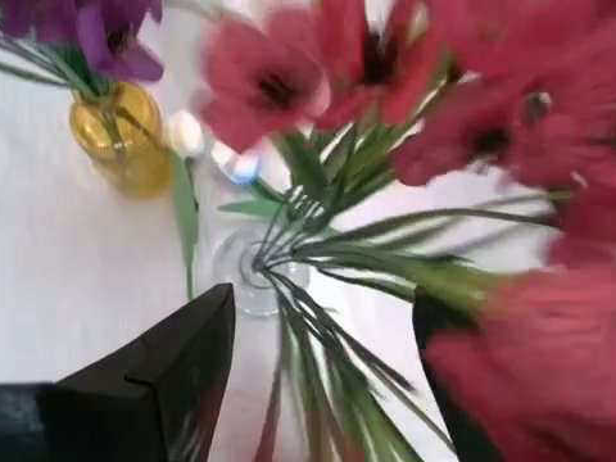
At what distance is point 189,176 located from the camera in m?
0.386

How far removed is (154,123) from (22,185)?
0.513ft

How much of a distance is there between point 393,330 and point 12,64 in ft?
1.476

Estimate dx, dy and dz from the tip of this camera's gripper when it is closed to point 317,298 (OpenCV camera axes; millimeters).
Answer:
(3, 42, 268)

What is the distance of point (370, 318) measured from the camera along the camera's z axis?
37.9cm

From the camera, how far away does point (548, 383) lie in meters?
0.063

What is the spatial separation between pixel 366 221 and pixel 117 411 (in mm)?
369

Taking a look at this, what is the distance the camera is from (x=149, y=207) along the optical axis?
37.6 centimetres

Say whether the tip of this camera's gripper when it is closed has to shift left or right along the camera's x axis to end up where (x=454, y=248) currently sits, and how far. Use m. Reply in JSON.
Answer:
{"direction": "right", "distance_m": 0.139}

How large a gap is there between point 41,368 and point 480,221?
0.421 metres

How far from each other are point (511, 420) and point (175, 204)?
354 mm

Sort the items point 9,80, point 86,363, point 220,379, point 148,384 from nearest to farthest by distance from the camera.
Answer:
point 148,384
point 220,379
point 86,363
point 9,80

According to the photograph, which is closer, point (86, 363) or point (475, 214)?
point (86, 363)

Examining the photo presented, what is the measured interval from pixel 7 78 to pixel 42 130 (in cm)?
6.9

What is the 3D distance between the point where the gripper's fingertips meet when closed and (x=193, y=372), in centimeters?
4.7

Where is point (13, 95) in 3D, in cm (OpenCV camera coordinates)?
(-28.6, -13.1, 38.5)

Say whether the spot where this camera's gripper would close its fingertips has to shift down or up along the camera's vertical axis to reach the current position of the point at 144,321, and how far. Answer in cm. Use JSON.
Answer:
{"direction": "down", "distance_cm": 5.8}

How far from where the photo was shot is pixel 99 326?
1.114 feet

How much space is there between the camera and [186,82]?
419 mm

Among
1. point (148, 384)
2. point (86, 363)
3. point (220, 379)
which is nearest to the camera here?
point (148, 384)

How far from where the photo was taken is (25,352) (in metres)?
0.324

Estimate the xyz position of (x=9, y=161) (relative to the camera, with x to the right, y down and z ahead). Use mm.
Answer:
(-276, -65, 367)

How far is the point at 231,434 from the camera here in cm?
33.2

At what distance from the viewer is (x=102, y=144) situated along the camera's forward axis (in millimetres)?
285

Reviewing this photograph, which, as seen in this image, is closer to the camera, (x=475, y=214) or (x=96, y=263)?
(x=96, y=263)

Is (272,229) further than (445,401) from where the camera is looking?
Yes

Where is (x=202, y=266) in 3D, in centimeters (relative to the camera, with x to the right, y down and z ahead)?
(-9.5, 3.2, 36.9)
